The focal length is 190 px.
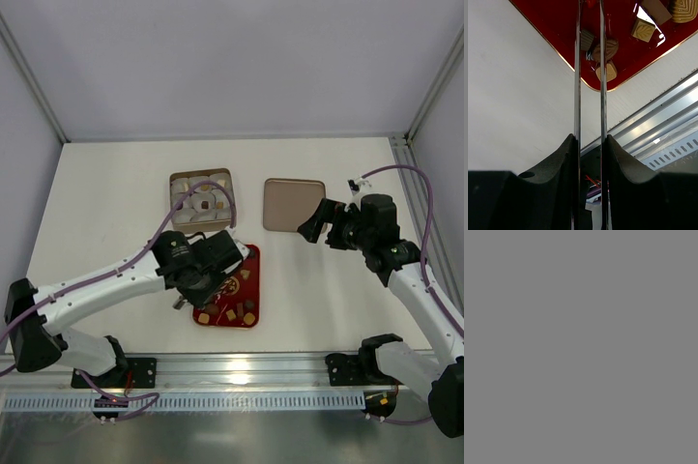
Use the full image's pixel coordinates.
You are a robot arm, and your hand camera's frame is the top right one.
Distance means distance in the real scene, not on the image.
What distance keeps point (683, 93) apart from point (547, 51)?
20.0 centimetres

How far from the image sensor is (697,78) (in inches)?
9.69

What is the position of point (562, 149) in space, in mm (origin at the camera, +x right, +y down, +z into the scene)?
(-12, 20, 111)

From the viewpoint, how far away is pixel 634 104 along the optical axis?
0.28 m

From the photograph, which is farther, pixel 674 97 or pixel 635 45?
pixel 674 97

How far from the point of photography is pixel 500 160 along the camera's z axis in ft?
1.34

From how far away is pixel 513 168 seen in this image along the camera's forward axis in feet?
1.37

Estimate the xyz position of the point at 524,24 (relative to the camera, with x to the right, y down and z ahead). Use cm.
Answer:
(-7.4, -11.5, 24.4)

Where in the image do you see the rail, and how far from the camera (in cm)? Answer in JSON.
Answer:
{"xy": [689, 120], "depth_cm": 28.4}

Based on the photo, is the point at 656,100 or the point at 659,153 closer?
the point at 656,100

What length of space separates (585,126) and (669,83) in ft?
0.49

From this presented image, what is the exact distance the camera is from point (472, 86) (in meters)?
0.31

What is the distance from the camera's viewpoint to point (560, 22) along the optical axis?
0.23m

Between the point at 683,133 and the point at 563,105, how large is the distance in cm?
20.2

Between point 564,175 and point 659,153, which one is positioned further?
point 659,153

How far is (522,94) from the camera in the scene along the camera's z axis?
305 mm

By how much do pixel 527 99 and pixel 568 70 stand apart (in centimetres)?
8.7

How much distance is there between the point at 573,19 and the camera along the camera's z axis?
229 mm
